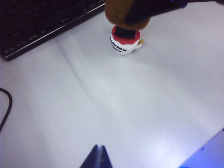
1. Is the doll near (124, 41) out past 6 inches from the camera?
Yes
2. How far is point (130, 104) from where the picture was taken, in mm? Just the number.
271
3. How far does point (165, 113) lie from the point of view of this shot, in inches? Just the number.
10.5
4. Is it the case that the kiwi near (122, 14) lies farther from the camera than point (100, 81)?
No
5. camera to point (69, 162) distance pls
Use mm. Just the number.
227
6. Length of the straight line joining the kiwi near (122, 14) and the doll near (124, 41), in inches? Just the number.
2.4
